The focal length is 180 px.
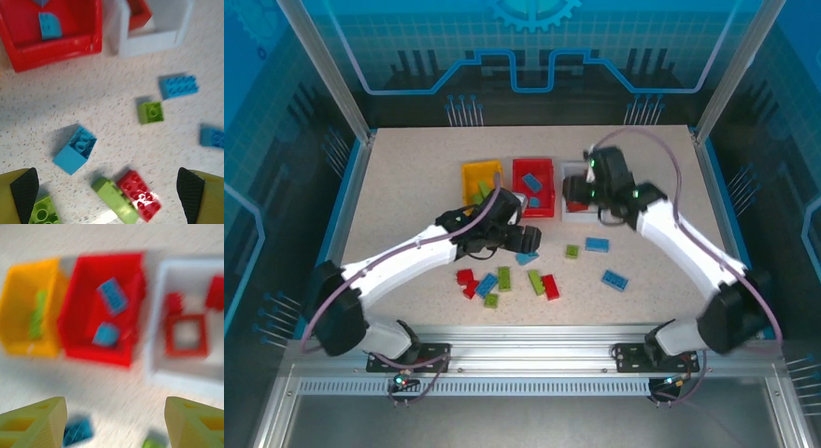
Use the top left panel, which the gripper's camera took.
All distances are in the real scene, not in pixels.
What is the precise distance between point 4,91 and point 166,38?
250 mm

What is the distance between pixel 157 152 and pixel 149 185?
52 millimetres

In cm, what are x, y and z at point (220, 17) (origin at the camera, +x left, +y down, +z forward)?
(-23.7, -20.6, 40.0)

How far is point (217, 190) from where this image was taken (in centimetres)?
6.7

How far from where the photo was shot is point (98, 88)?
0.28 metres

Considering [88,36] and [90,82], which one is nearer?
[88,36]

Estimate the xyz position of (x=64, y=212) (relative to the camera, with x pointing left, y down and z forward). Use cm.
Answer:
(6.2, 13.1, 23.3)

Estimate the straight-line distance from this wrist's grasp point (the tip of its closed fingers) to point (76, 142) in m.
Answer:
0.14

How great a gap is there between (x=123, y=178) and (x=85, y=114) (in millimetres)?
106

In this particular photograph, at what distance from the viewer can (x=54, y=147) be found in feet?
0.80

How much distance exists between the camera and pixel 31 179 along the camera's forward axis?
0.282ft

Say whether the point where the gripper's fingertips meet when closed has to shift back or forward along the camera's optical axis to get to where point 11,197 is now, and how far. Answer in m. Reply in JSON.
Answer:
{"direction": "back", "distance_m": 0.024}

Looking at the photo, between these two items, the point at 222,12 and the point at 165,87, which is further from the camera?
the point at 222,12

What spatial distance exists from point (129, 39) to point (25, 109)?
0.17m

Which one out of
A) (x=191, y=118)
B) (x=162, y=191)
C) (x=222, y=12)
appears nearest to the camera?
(x=162, y=191)

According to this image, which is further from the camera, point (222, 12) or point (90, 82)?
point (222, 12)

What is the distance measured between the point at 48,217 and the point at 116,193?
0.276ft

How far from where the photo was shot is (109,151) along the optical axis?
0.874 feet

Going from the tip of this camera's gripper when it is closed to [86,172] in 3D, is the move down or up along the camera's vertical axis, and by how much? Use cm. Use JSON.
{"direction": "down", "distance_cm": 5.0}

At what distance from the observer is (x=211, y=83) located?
356 millimetres

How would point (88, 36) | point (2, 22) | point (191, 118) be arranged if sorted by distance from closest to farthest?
point (2, 22) < point (88, 36) < point (191, 118)

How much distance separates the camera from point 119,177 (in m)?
0.27

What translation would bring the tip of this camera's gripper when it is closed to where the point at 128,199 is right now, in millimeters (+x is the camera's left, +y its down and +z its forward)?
(-24, 81, 145)

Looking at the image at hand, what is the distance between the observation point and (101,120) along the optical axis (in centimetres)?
27.1

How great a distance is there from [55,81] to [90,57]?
68 mm

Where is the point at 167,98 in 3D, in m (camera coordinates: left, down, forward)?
(-0.090, -0.022, 0.300)

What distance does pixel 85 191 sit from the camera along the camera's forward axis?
0.25 metres
